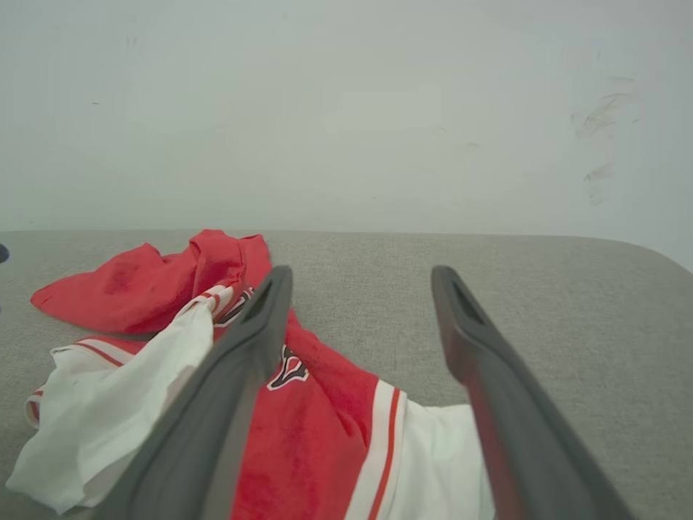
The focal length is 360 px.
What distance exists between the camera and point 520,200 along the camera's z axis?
60.7cm

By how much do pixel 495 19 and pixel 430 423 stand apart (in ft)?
1.793

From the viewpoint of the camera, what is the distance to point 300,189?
25.82 inches

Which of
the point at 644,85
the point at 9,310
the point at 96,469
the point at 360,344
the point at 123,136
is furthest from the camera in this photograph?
the point at 123,136

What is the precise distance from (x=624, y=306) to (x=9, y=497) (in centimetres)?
46.7

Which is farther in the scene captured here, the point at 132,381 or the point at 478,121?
the point at 478,121

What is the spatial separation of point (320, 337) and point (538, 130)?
0.499 m

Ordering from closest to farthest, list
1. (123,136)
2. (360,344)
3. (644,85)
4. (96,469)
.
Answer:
(96,469), (360,344), (644,85), (123,136)

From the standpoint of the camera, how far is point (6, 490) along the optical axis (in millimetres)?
197

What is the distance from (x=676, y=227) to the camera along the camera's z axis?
0.589 m

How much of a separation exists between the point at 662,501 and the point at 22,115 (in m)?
1.007

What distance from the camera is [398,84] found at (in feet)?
1.789

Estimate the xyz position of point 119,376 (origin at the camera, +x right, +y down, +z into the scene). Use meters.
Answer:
(-0.128, 0.066, 0.201)

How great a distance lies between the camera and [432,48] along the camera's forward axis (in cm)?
51.5

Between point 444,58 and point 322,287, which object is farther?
point 444,58

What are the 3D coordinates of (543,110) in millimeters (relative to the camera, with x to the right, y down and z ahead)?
(307, -233, 532)

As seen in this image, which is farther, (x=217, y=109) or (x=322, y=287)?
(x=217, y=109)

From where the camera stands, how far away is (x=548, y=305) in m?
0.310

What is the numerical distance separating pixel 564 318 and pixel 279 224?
20.83 inches

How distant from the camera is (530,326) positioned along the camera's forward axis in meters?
0.287

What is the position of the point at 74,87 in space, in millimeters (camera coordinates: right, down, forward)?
(-483, -306, 620)

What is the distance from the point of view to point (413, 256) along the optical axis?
39.6 centimetres

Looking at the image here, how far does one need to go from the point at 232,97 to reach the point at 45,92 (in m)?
0.360
